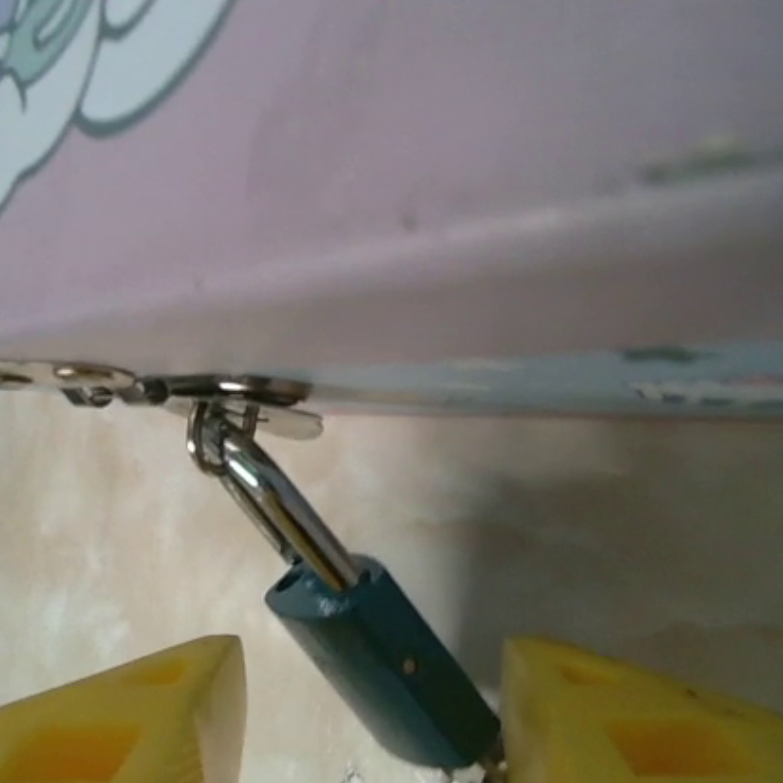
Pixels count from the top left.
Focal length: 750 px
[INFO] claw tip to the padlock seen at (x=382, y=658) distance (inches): 0.3
